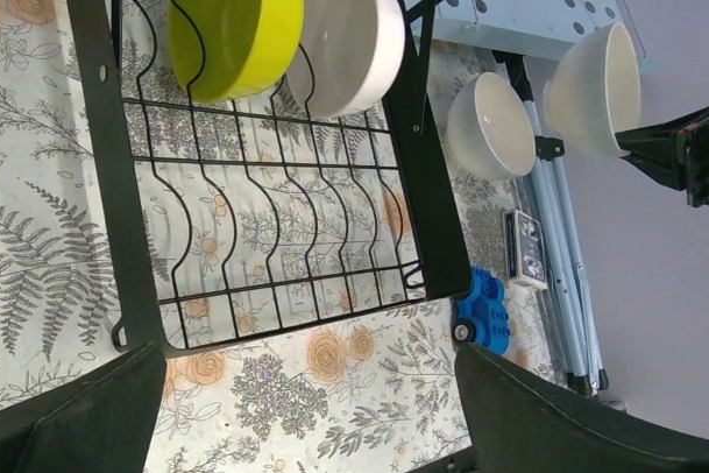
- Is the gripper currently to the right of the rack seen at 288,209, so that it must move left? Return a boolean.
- True
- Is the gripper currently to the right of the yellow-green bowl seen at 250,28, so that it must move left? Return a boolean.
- True
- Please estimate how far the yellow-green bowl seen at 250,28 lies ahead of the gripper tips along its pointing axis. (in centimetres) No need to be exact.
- The axial distance from the jaws to the yellow-green bowl seen at 250,28 is 22 centimetres.
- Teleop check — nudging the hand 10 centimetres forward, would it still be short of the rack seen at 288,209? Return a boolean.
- True
